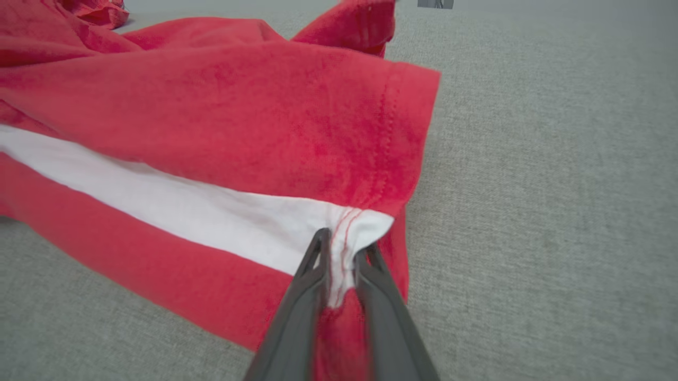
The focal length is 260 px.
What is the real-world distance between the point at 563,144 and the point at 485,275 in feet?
0.29

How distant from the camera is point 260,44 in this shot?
4.34 inches

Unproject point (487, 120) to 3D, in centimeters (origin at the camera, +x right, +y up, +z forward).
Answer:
(8.2, 5.0, 14.2)

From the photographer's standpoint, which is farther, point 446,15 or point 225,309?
point 446,15

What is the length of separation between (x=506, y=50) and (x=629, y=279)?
0.561 feet

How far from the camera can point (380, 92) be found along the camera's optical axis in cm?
10.0

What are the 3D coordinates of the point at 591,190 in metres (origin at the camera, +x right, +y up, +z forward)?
(0.114, 0.010, 0.114)

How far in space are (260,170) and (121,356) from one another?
9.1 centimetres

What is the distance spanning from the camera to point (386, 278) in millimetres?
76

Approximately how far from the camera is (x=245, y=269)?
107 mm

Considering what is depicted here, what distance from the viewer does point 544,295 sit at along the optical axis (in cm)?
9.4

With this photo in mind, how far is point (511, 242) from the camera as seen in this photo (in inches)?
4.11

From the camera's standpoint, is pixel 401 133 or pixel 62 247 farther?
pixel 62 247

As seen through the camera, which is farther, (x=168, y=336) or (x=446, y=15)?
(x=446, y=15)

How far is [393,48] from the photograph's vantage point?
0.642 ft

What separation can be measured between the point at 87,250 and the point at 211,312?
77 mm

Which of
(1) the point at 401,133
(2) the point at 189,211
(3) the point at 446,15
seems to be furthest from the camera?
(3) the point at 446,15

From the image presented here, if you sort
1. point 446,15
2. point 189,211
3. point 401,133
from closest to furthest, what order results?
point 401,133
point 189,211
point 446,15

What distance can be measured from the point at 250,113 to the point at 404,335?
102mm

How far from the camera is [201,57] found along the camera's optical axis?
115 millimetres

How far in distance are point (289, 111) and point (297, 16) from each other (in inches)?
8.41

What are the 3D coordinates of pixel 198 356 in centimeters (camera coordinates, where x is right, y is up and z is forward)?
(-5.2, -5.4, 9.5)

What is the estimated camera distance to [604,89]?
15.4 cm
